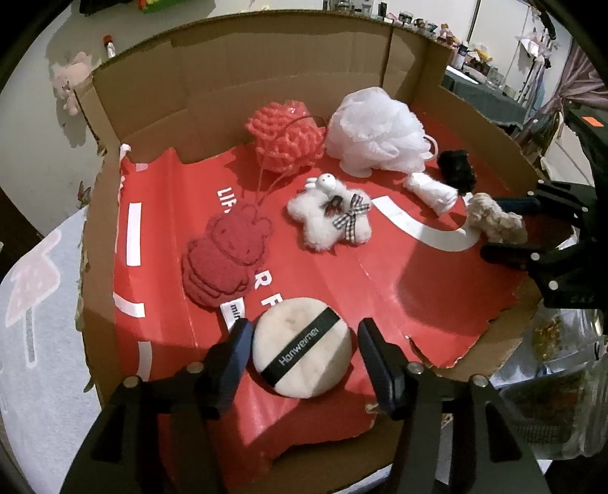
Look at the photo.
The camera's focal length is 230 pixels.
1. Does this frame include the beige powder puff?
yes
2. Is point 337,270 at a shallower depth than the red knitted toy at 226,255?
no
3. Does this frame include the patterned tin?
no
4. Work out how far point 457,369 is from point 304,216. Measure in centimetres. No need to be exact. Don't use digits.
fourteen centimetres
